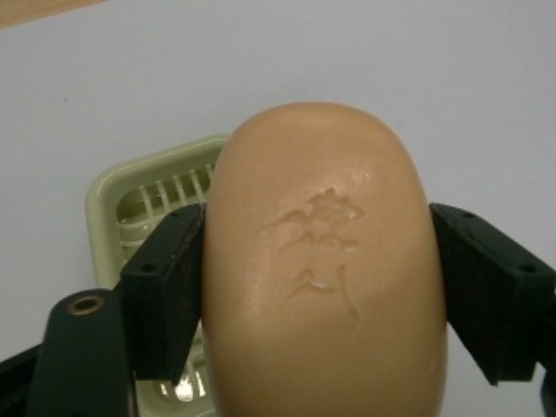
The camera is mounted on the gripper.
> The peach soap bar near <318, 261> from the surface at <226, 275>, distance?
0.019 m
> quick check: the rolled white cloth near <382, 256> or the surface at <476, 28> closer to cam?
not in this picture
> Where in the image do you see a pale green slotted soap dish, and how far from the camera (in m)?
<141, 193>, 0.189 m
